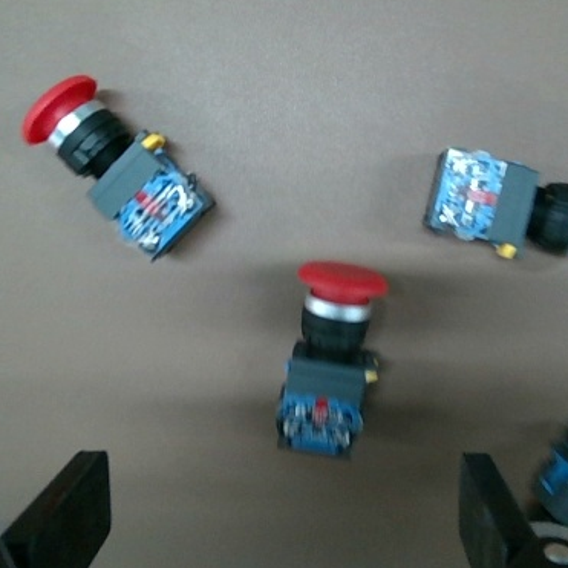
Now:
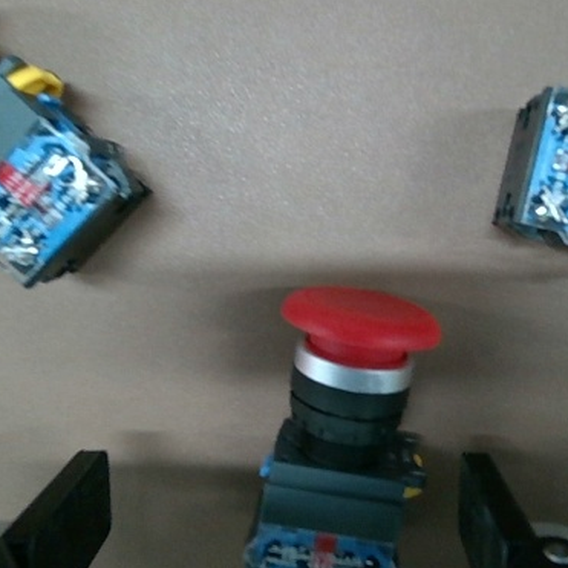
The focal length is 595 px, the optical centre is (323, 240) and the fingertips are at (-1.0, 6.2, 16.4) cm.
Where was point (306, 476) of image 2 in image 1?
[311, 366]
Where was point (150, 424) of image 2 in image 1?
[215, 346]
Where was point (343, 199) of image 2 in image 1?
[332, 209]
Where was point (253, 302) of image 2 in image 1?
[278, 271]
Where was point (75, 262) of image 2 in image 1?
[173, 247]
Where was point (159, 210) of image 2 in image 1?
[221, 214]
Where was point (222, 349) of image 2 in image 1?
[259, 300]
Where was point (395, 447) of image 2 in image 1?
[362, 353]
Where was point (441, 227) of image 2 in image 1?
[392, 225]
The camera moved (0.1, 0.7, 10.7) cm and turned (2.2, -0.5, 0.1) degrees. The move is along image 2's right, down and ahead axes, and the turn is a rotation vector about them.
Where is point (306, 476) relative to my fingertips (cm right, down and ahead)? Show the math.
In image 1: (311, 366)
Lens distortion: small
Without the rotation = (311, 366) rotated by (-2.2, 0.5, -0.1) degrees = (316, 390)
Disparity in y = 390 - 476 = -86 px
Pixels from centre = 390 - 240 = 150 px
Depth = (focal length × move down - pixels from centre × move ahead) / disparity = (595 × 0.7 - 150 × 10.7) / (-86) = (416.5 - 1605) / (-86) = -1188.5 / (-86) = 13.8 cm
Right of the camera = (x - centre x) × depth / focal length = (306 - 323) × 13.8 / 595 = -0.4 cm
Down from the camera = (y - centre y) × depth / focal length = (476 - 240) × 13.8 / 595 = 5.5 cm
From the fingertips = (right, down, depth) - fingertips = (-0.4, 5.5, 13.8) - (-1.0, 6.2, 16.4) = (0.6, -0.7, -2.6) cm
Between the fingers? maybe
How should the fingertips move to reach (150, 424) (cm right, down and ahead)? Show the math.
In image 1: (215, 346)
Lens distortion: small
Without the rotation = (215, 346) rotated by (-2.2, 0.5, -0.1) degrees = (220, 370)
Disparity in x = 220 - 150 = 70 px
Pixels from centre = 220 - 323 = -103 px
Depth = (focal length × move right - pixels from centre × move ahead) / disparity = (595 × 0.1 - (-103) × 10.7) / 70 = (59.5 - (-1102.1)) / 70 = 1161.6 / 70 = 16.6 cm
Right of the camera = (x - centre x) × depth / focal length = (150 - 323) × 16.6 / 595 = -4.8 cm
Down from the camera = (y - centre y) × depth / focal length = (424 - 240) × 16.6 / 595 = 5.1 cm
From the fingertips = (right, down, depth) - fingertips = (-4.8, 5.1, 16.6) - (-1.0, 6.2, 16.4) = (-3.8, -1.1, 0.2) cm
Between the fingers? maybe
